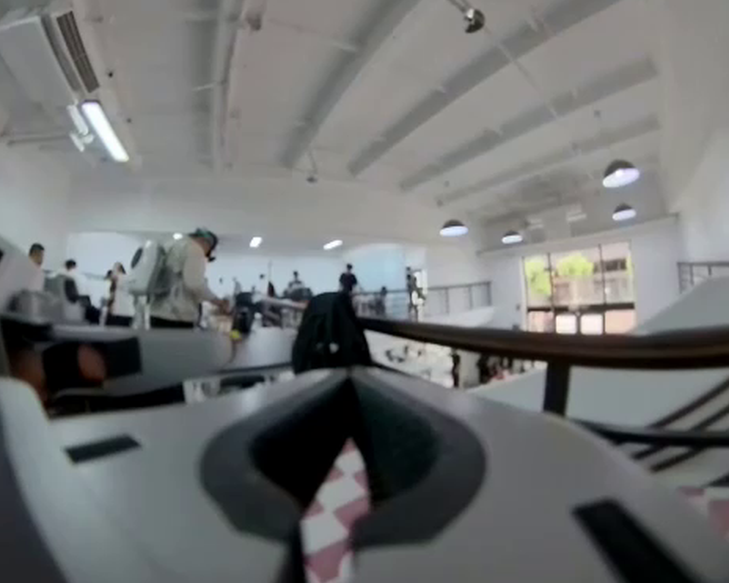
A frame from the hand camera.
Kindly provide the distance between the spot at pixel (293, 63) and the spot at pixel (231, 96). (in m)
0.80 meters

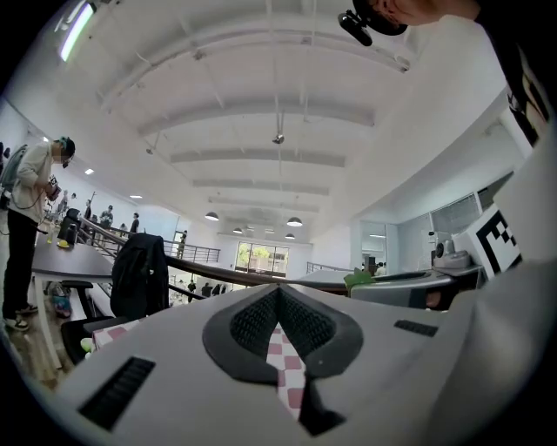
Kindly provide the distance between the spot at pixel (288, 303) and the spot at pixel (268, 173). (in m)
4.29 meters

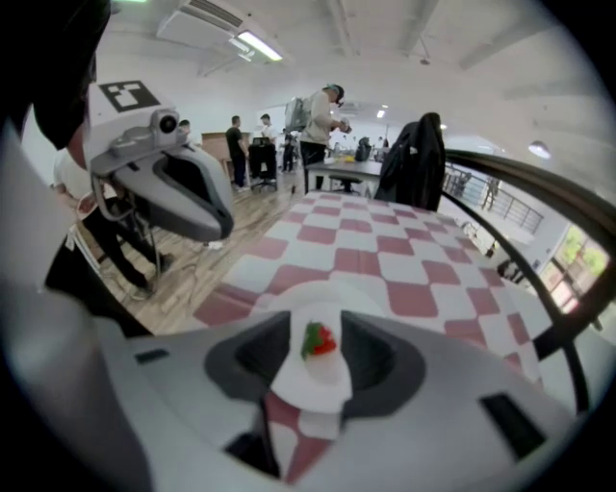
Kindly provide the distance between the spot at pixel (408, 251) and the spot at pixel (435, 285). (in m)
0.10 meters

